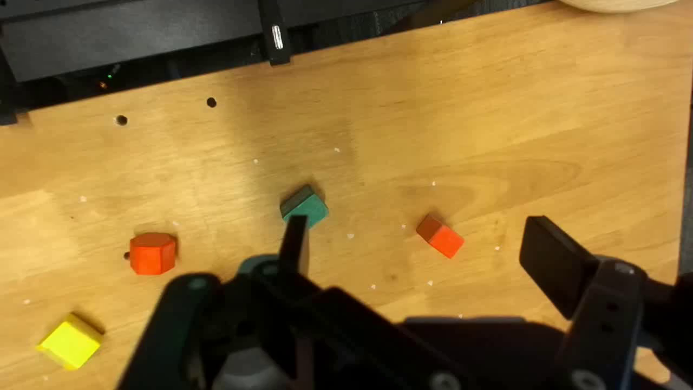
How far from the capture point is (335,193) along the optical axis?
0.42m

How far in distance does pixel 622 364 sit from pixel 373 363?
4.5 centimetres

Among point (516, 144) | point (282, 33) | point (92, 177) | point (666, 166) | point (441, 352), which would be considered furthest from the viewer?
point (666, 166)

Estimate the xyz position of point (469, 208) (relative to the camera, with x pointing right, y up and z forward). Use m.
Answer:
(0.141, -0.014, 0.465)

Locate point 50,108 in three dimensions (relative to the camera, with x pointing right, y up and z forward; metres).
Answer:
(-0.258, 0.077, 0.344)

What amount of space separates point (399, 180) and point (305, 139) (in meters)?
0.11

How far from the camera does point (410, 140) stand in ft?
1.40

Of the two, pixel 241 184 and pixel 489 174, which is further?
pixel 489 174

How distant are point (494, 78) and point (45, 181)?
0.45 meters

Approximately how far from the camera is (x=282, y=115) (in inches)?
15.33

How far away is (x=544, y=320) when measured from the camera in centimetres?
54.0

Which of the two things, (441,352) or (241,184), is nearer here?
(441,352)

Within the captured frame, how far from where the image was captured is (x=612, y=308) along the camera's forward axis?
0.09 meters

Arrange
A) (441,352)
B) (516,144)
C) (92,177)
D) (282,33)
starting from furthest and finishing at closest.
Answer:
(516,144) > (92,177) > (282,33) > (441,352)

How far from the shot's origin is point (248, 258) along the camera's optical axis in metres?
0.41

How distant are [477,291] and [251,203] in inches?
11.82

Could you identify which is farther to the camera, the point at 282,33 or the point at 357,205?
the point at 357,205

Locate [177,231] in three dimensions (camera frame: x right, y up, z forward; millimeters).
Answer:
(-171, -34, 398)

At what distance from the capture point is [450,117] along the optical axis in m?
0.43

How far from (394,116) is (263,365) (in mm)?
317

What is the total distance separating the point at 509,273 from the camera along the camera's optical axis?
50.5 cm

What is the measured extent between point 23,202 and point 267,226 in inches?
8.62

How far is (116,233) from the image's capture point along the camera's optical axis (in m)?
0.39
